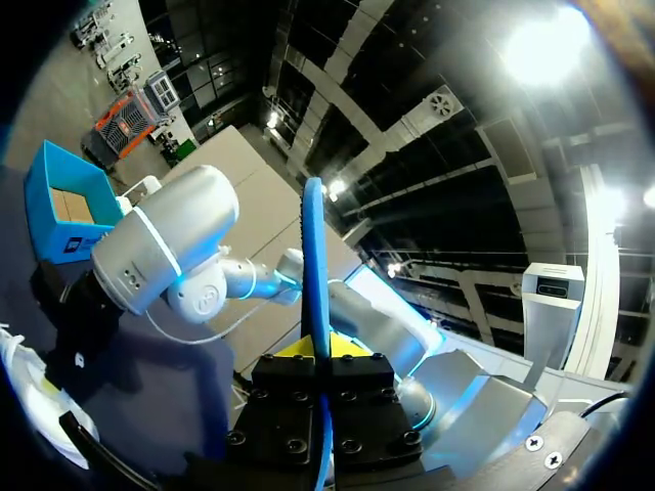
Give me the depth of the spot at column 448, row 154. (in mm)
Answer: Approx. 4269 mm
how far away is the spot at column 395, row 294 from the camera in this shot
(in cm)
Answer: Approx. 184.3 cm
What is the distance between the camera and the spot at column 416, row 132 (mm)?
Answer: Approx. 4434 mm
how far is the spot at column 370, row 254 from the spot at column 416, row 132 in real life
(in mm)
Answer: Approx. 5301 mm
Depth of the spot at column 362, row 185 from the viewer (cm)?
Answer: Approx. 699.2 cm
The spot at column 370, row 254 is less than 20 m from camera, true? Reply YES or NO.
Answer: YES
